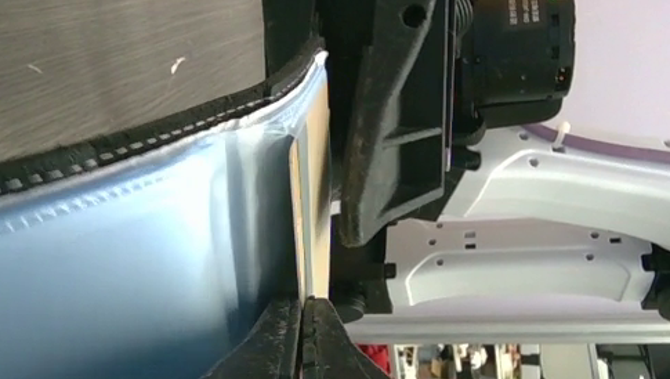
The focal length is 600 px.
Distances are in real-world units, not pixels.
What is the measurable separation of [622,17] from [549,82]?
48.0 cm

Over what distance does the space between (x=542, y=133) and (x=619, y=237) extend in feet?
0.42

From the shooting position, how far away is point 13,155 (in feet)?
0.96

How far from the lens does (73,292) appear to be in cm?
10.1

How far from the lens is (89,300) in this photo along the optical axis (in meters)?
0.10

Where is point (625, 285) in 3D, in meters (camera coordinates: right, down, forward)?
(0.211, 0.071, 0.439)

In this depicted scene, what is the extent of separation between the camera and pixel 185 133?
11.6cm

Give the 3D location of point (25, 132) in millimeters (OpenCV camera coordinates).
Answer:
(-159, -29, 300)

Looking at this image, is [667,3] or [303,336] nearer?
[303,336]

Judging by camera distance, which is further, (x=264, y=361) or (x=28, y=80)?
(x=28, y=80)

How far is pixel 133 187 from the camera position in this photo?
106 mm

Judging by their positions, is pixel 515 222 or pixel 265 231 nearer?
pixel 265 231

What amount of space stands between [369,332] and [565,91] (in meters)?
0.61

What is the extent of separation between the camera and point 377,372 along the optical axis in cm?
9.3

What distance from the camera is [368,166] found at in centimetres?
17.1

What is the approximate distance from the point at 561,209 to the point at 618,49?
1.343 ft

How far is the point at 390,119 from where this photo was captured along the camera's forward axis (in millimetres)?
194
